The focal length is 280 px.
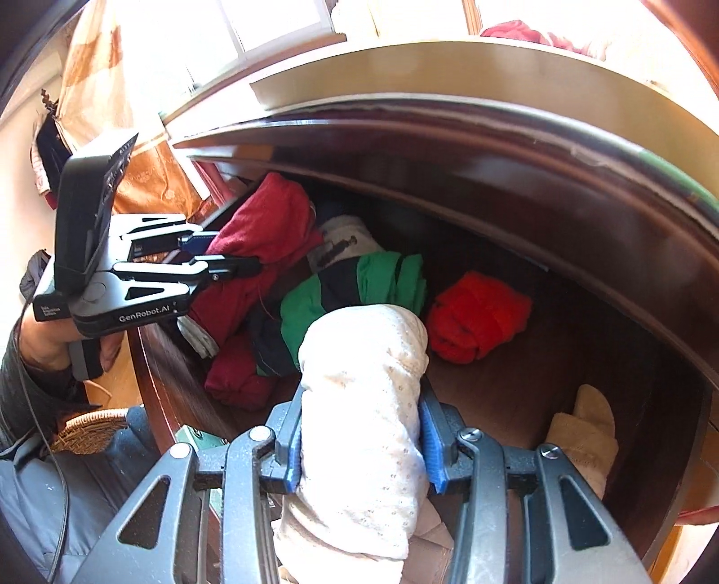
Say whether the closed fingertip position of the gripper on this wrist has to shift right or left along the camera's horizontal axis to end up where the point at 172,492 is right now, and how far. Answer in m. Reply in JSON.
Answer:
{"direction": "left", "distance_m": 0.045}

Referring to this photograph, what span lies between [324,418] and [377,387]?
0.017 m

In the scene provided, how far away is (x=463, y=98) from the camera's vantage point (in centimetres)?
8.6

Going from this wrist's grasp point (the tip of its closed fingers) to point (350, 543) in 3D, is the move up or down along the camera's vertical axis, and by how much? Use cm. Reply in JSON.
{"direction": "down", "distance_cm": 2.2}

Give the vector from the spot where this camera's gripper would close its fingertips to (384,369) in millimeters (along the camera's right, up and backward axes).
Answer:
(5, 19, 51)

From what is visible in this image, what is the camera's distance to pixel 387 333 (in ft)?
0.284

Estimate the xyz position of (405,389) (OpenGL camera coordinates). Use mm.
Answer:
(12, -23, -79)

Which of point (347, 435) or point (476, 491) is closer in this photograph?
point (476, 491)

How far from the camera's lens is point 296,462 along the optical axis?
6.5cm

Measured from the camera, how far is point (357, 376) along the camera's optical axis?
0.250 ft

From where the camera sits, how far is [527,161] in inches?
3.14

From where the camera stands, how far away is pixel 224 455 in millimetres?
61

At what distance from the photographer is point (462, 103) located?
0.087 metres

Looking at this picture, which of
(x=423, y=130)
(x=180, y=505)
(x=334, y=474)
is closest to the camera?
(x=180, y=505)

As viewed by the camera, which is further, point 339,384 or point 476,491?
point 339,384

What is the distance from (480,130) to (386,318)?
0.084 meters

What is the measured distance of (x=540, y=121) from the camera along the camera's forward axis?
0.222ft

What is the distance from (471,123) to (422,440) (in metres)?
0.120

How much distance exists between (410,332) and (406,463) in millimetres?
43

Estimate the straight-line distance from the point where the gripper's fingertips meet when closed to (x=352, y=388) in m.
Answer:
0.056

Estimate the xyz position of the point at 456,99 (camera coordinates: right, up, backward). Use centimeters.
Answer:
(4.0, 9.1, -8.9)

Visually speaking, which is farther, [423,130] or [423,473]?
[423,130]

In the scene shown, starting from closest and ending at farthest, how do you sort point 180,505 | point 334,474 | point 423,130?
point 180,505, point 334,474, point 423,130

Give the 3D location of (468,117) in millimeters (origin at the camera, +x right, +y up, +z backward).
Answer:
(43, 80, -88)

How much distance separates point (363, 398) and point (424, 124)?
0.114 metres

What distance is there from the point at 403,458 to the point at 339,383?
28mm

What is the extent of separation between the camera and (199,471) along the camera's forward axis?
0.054m
